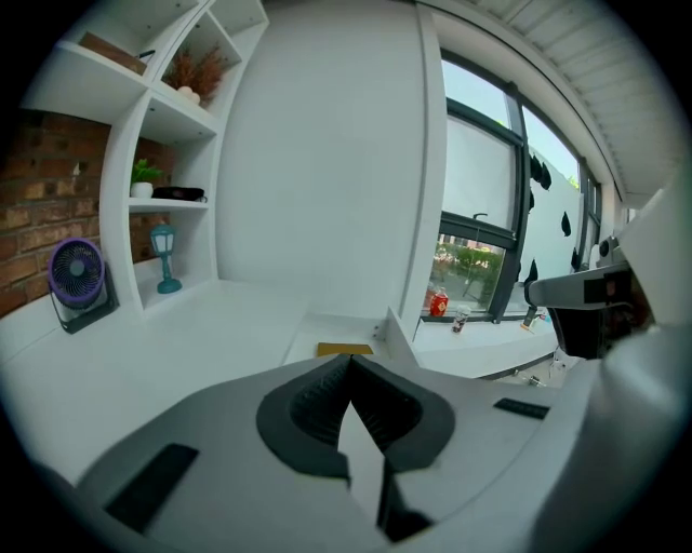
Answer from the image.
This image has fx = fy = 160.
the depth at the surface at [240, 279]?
Roughly 62 centimetres from the viewpoint.
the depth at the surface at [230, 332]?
Roughly 26 centimetres from the viewpoint.
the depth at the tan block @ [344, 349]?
Roughly 42 centimetres from the viewpoint.
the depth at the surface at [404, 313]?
Roughly 70 centimetres from the viewpoint.
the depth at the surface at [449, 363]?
Roughly 79 centimetres from the viewpoint.
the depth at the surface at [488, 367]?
Roughly 72 centimetres from the viewpoint.
